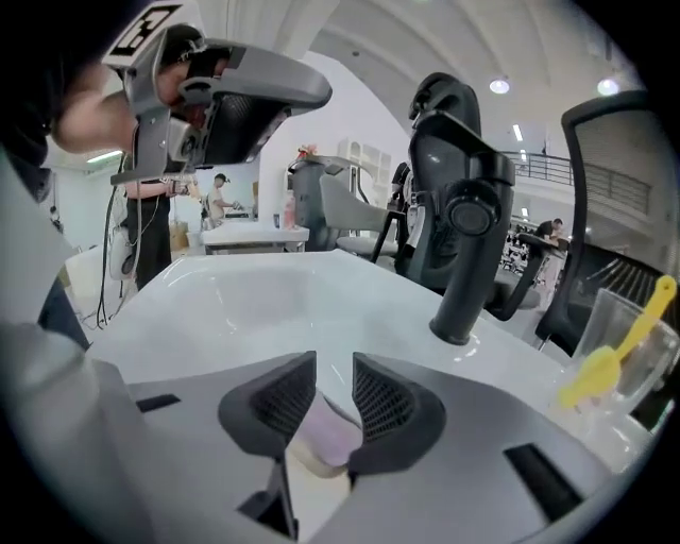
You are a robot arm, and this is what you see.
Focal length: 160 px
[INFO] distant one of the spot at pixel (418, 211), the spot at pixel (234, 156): the spot at pixel (418, 211)
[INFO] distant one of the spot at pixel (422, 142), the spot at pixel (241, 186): the spot at pixel (241, 186)
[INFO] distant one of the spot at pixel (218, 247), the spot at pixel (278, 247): the spot at pixel (278, 247)
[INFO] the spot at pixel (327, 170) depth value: 1032 mm
